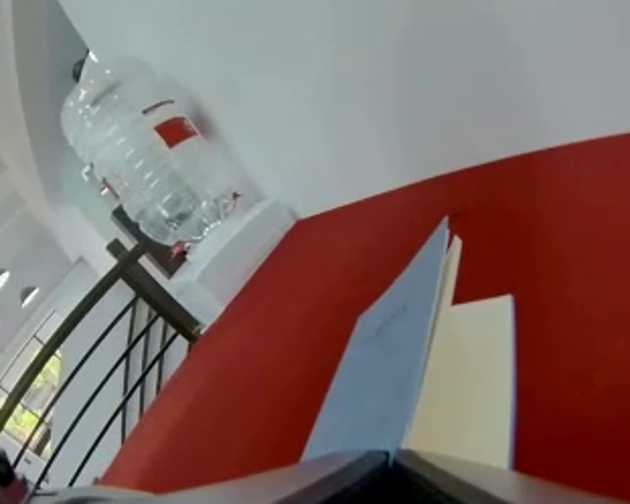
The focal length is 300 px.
What's the range from the camera to the cream page, in centimeters?
The image puts the cream page at a depth of 16.9 cm.
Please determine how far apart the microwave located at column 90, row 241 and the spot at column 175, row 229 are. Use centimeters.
I'd need a view that shows the microwave, and this one doesn't.
